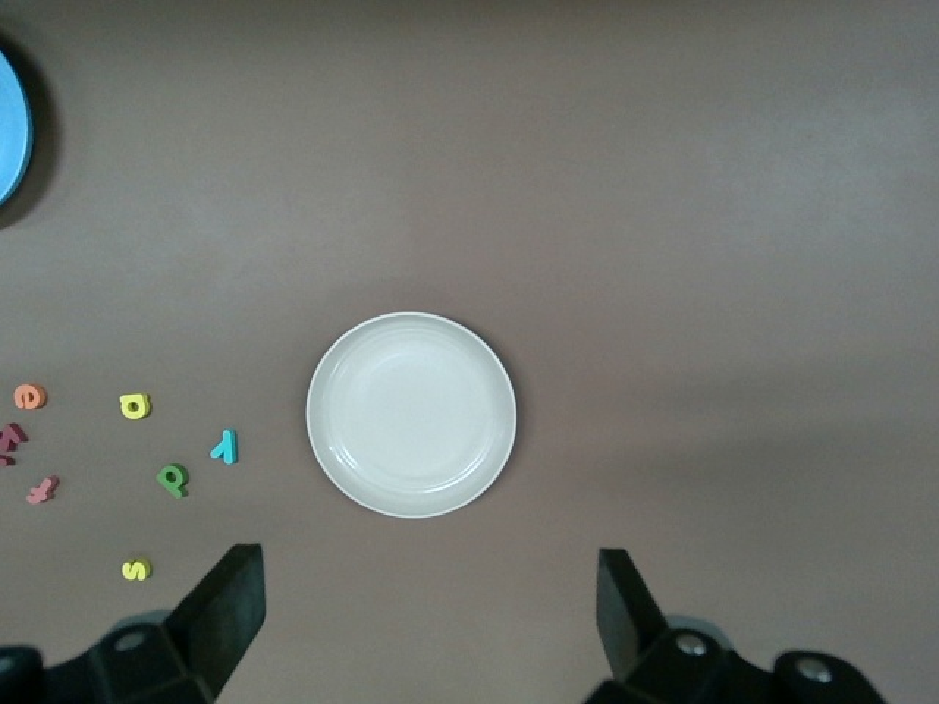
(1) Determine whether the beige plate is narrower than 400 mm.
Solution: yep
